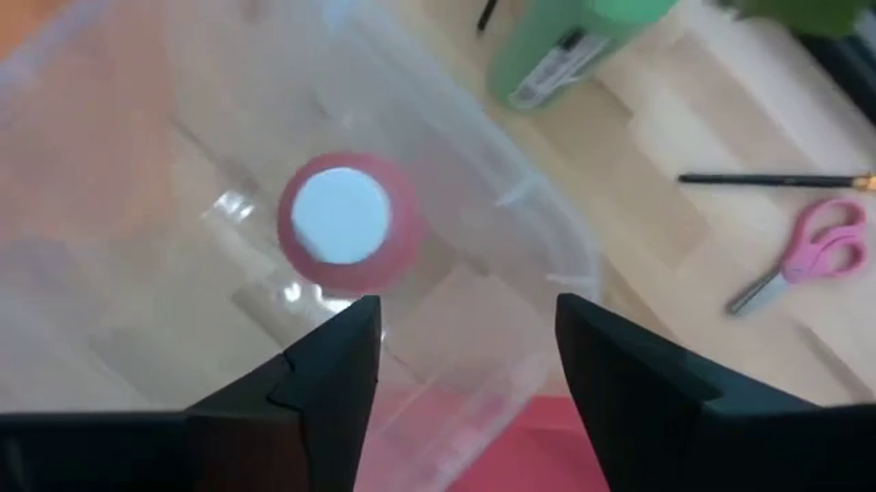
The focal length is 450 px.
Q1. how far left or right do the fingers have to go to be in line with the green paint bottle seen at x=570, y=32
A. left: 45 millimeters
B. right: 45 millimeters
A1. B.

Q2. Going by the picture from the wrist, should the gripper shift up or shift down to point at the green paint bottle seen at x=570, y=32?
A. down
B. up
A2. B.

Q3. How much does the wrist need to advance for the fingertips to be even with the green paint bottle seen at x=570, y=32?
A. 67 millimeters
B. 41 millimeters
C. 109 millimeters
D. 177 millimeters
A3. C.

